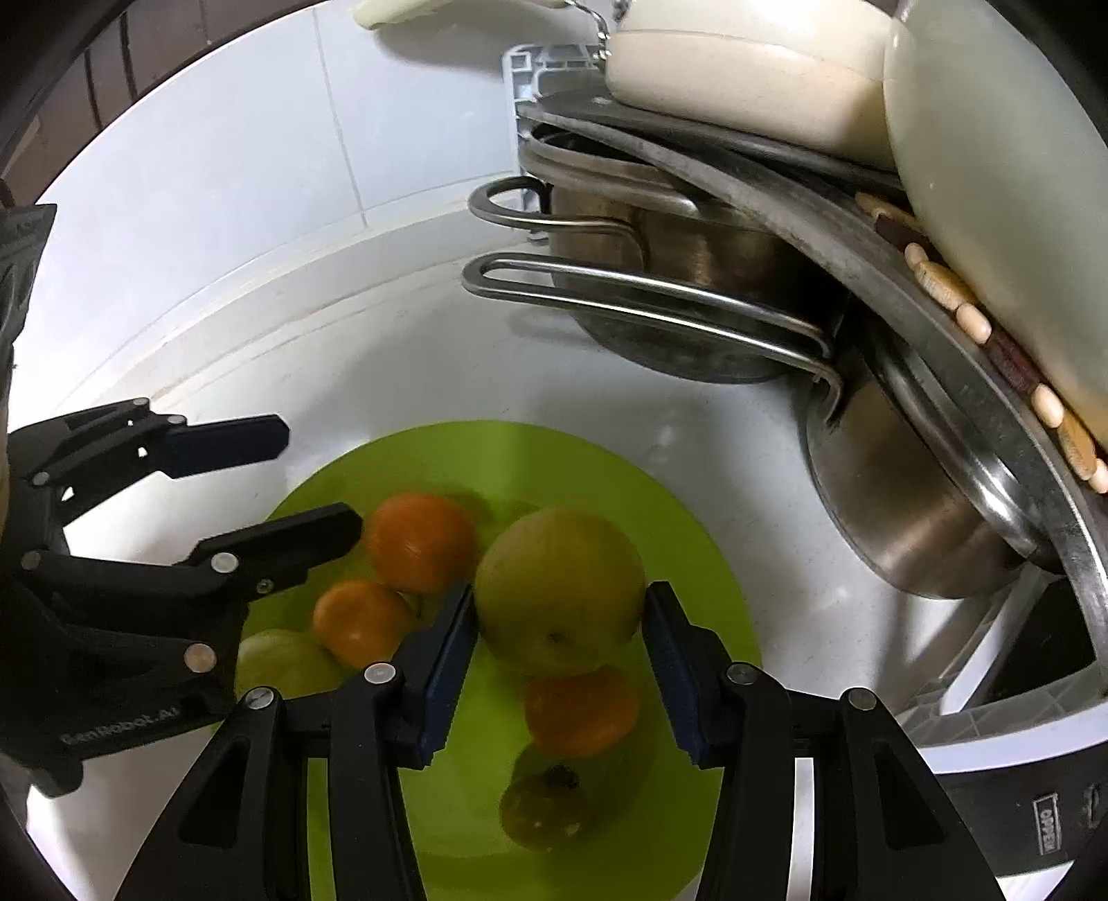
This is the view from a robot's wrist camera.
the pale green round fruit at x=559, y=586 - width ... 4.2 cm.
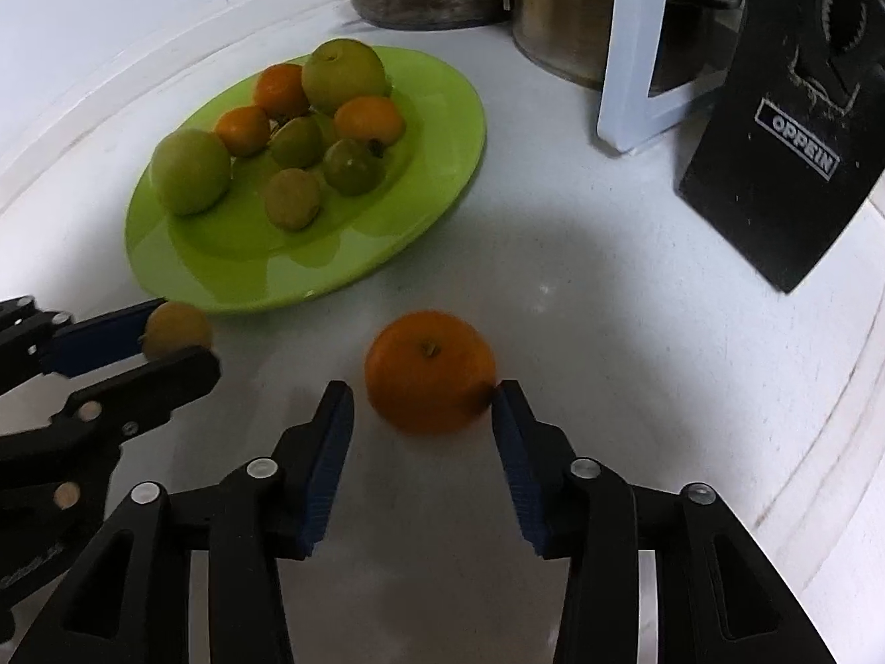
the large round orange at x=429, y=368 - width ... 4.0 cm.
